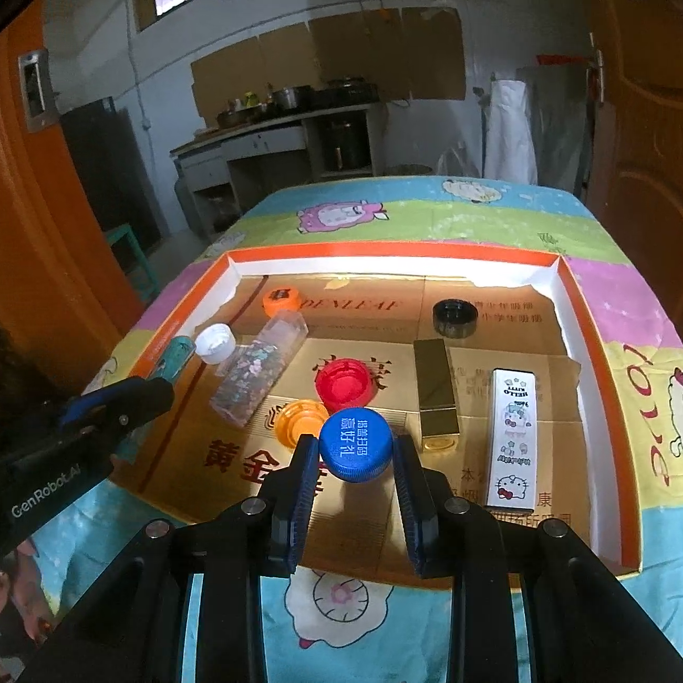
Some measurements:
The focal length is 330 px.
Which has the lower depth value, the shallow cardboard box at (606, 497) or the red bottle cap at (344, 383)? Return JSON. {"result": "shallow cardboard box"}
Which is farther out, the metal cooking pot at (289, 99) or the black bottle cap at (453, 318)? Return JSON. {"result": "metal cooking pot"}
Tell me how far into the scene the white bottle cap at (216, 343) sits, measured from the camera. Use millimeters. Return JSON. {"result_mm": 216}
